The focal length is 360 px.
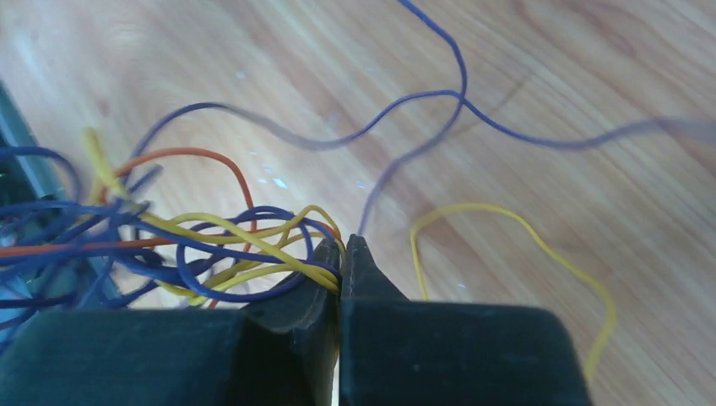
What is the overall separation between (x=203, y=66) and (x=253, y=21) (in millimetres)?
50

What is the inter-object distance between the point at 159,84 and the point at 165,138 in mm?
39

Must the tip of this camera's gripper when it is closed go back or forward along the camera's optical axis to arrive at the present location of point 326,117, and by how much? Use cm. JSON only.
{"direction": "forward", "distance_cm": 4.5}

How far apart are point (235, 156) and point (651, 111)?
0.683ft

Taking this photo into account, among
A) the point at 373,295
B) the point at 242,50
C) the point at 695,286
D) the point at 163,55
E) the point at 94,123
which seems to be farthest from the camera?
the point at 94,123

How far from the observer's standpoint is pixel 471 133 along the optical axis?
15.8 cm

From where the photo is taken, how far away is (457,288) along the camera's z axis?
0.169m

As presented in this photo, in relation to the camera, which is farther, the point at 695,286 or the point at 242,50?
the point at 242,50

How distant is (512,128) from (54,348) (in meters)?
0.156

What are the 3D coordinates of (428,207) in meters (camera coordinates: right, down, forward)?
(0.035, 0.003, 0.172)

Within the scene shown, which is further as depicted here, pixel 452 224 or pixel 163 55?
pixel 163 55

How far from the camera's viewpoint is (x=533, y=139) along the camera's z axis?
0.480 feet

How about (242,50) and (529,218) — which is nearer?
(529,218)

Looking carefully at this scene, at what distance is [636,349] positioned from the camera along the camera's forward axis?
0.138 m

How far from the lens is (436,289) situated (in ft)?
0.574

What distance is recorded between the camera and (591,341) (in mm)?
144

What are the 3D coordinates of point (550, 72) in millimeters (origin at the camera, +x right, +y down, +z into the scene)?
(77, -50, 141)

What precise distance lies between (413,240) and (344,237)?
0.040 m

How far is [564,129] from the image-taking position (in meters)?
0.141

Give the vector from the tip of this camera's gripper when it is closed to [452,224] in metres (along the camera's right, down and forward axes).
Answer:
(0.051, -0.007, 0.018)

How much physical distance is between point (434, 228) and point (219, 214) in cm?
14.9

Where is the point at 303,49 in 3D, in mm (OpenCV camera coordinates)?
(-28, -82, 196)

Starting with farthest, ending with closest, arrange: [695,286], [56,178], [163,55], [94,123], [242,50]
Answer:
1. [56,178]
2. [94,123]
3. [163,55]
4. [242,50]
5. [695,286]

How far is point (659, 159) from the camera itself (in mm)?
127

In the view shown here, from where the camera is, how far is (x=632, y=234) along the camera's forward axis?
134 mm

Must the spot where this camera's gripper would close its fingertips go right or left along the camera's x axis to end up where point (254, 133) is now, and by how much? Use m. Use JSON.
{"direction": "left", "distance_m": 0.055}

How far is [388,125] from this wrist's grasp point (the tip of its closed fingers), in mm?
65
